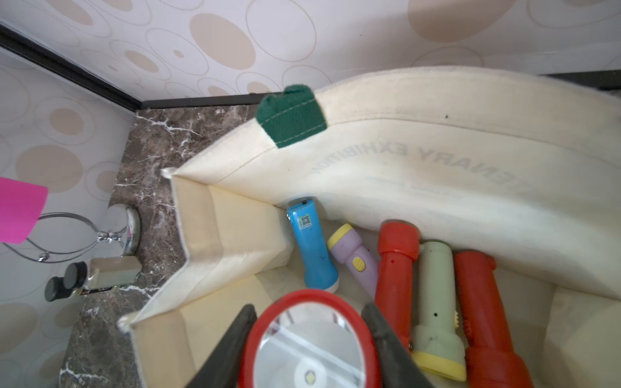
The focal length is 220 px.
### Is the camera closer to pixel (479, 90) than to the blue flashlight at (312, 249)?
yes

